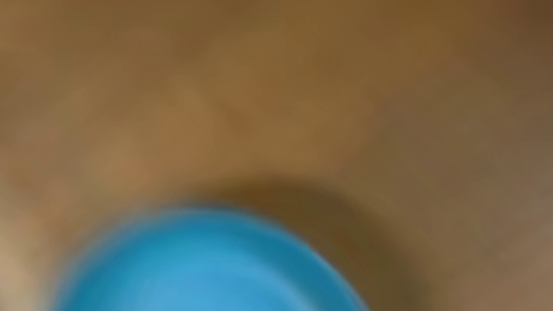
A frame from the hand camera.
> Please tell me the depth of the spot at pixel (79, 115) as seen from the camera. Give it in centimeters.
Looks like 39.4 cm.
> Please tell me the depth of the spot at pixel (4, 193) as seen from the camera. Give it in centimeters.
Looks like 39.5 cm.
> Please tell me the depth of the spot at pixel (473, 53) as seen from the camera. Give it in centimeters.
Looks like 37.8 cm.
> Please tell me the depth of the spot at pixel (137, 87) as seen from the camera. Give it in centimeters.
Looks like 39.1 cm.
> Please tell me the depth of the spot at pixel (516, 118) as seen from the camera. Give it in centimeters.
Looks like 37.5 cm.
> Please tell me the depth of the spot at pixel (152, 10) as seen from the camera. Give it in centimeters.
Looks like 39.2 cm.
